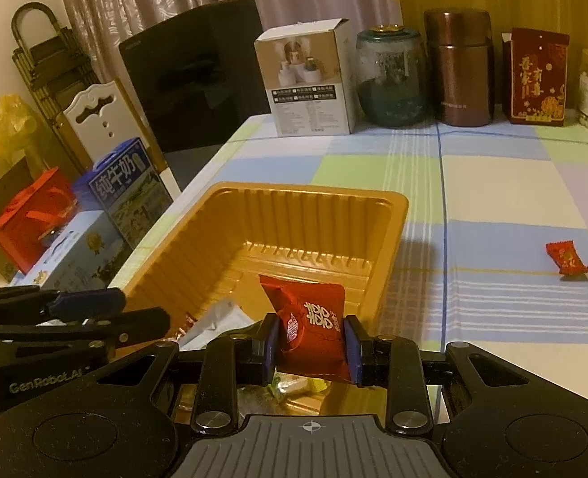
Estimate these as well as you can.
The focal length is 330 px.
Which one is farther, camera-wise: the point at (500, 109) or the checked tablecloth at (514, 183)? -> The point at (500, 109) is more distant.
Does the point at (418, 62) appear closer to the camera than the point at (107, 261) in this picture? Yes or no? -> yes
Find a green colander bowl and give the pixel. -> I can't spot any green colander bowl.
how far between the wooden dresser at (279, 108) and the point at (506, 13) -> I don't see any wooden dresser in this image.
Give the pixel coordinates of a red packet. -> (312, 322)
